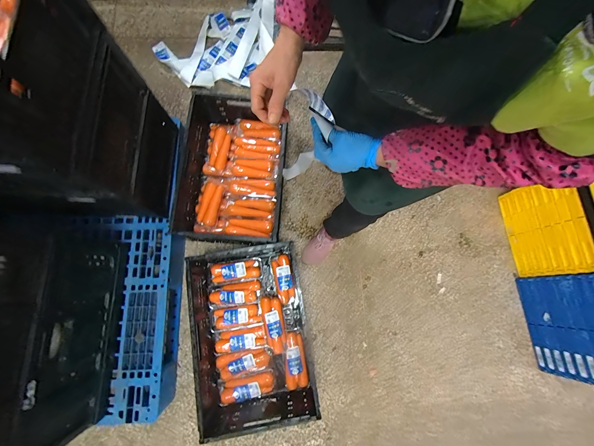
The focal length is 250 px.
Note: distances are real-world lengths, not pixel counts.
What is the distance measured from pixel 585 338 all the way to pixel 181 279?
1.606 m

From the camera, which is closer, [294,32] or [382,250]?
[294,32]

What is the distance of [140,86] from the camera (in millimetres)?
840

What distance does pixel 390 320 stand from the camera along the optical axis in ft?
3.755

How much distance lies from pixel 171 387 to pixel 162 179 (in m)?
0.849

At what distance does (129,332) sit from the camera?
3.154 ft

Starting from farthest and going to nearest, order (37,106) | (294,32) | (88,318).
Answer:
(88,318) > (37,106) > (294,32)

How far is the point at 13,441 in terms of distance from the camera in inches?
23.29

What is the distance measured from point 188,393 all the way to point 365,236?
1.026 metres

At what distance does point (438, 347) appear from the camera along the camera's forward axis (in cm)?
112.3

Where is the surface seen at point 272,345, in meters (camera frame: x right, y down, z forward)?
(-0.100, 0.502, 1.039)

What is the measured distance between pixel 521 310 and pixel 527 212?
1.484 ft

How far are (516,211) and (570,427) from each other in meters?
0.932

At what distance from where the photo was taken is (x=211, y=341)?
3.463ft

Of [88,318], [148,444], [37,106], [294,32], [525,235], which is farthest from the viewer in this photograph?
[525,235]

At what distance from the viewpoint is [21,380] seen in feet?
1.997

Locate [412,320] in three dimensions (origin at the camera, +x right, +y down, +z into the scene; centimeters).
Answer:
(52.7, 44.0, 114.9)

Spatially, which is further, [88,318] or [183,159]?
[183,159]

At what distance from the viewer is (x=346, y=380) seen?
1.089 m

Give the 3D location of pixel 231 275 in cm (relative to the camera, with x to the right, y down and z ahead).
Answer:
(-28.3, 22.9, 110.4)

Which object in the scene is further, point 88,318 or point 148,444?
point 148,444

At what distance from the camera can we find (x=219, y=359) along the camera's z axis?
1024 millimetres

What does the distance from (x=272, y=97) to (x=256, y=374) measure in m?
1.024
